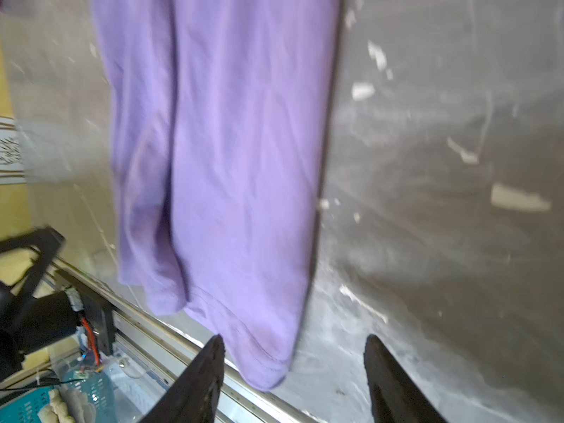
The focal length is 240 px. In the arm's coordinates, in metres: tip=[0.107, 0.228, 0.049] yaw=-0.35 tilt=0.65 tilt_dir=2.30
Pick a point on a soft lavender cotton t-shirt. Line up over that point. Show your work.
Soft lavender cotton t-shirt: pixel (219, 71)
Where the gripper would land: (331, 297)
Error right in the image ≈ -0.067 m
Error up in the image ≈ 0.117 m
Image right, in the arm's axes = (cos(yaw), sin(yaw)) = (cos(-0.35), sin(-0.35)) = (0.939, -0.343)
Image up, in the arm's axes = (-sin(yaw), cos(yaw)) = (0.343, 0.939)
Move = error right · image right + error up · image up = -0.067 · (0.939, -0.343) + 0.117 · (0.343, 0.939) = (-0.023, 0.133) m
Target = tip + move = (0.107, 0.228) + (-0.023, 0.133) = (0.084, 0.361) m
Distance to move = √((-0.023)² + 0.133²) = 0.135 m
Lined up already (within 0.02 m)? 0.135 ≥ 0.02, so no
